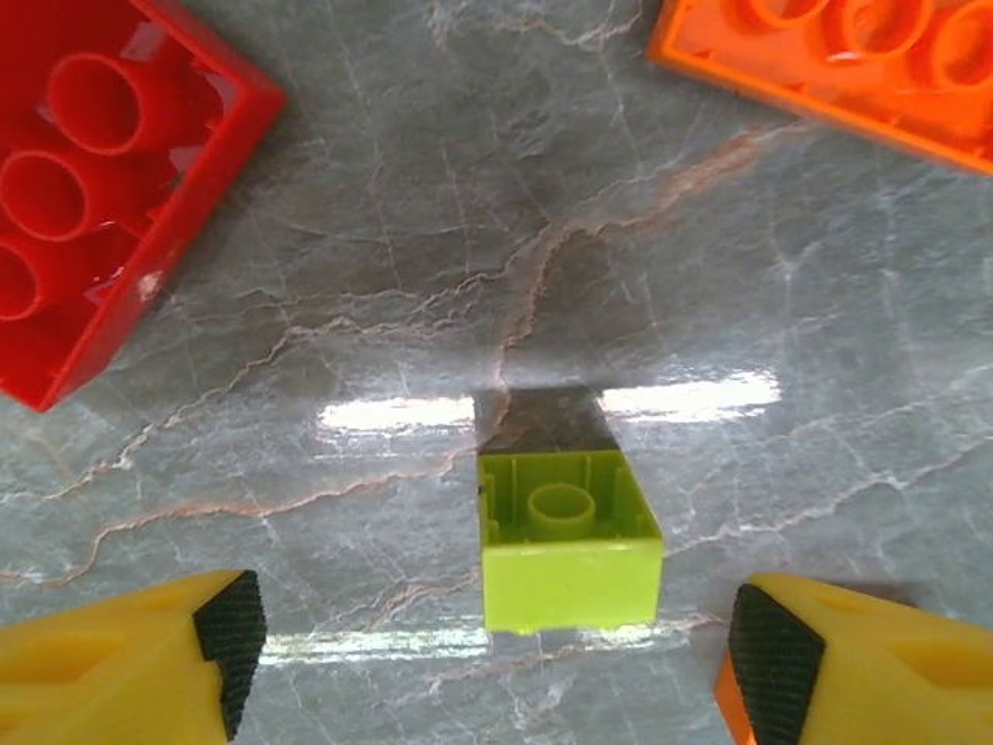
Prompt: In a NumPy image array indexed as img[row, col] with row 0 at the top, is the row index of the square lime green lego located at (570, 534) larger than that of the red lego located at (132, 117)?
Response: Yes.

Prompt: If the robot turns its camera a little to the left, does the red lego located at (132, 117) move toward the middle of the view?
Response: Yes.

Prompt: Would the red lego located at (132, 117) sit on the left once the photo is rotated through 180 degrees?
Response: No.

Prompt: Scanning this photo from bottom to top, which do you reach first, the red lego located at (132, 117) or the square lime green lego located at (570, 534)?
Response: The square lime green lego.

